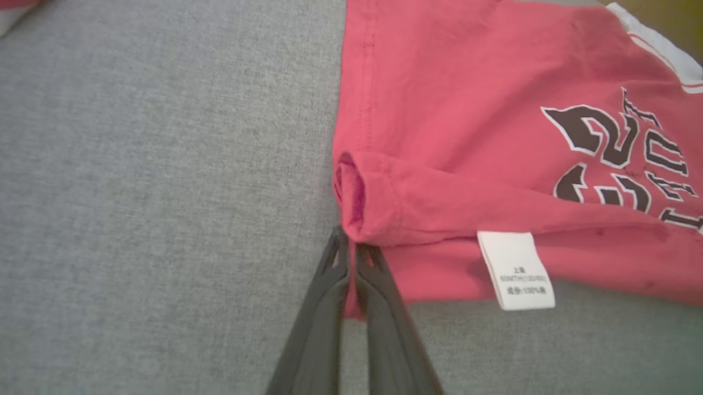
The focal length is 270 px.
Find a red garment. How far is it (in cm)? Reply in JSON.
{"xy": [518, 122], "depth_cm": 15.1}
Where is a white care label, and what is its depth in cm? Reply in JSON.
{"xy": [516, 267], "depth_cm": 10.9}
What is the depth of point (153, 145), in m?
0.108
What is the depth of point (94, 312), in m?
0.091
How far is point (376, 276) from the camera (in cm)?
7.9
